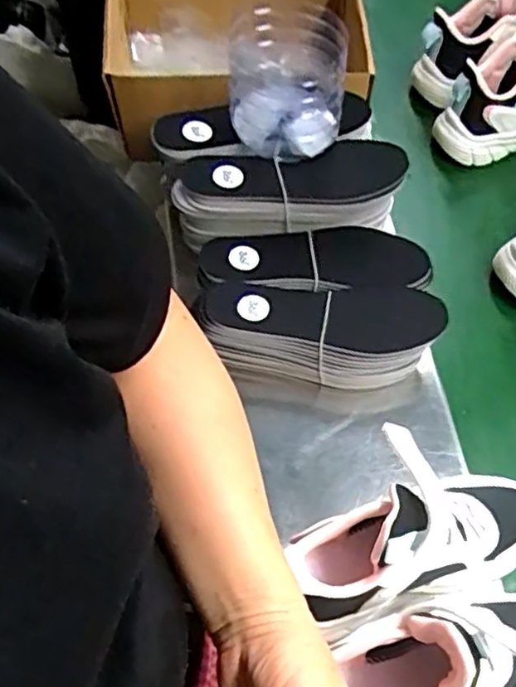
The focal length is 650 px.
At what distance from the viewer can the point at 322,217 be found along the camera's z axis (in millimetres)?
636

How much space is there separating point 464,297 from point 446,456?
220 mm

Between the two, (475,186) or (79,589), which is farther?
(475,186)

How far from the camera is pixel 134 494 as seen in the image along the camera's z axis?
10.17 inches

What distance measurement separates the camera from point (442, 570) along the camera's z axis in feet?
1.43

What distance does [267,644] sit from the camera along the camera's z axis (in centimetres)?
28.9

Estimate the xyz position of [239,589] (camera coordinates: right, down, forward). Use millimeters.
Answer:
(-10, 123, 312)

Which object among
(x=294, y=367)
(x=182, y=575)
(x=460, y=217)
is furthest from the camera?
(x=460, y=217)

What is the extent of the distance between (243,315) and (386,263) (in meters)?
0.15

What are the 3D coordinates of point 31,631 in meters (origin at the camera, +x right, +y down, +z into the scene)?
(-0.075, 0.095, 0.210)

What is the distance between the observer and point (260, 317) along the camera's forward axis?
1.917 feet

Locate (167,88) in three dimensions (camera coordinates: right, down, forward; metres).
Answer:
(-0.082, -0.237, 0.688)

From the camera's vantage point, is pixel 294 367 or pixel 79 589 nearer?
pixel 79 589

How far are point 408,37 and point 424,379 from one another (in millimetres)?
570

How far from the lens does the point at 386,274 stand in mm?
612

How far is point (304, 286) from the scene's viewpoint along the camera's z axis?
2.006 feet

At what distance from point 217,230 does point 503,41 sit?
16.43 inches

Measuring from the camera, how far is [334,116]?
25.41 inches

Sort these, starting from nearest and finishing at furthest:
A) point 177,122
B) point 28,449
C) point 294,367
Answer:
point 28,449, point 294,367, point 177,122

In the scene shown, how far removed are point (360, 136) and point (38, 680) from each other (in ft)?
1.90

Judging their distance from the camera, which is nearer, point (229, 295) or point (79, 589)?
point (79, 589)

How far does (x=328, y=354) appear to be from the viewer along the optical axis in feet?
1.86

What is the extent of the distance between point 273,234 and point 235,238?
0.119 feet
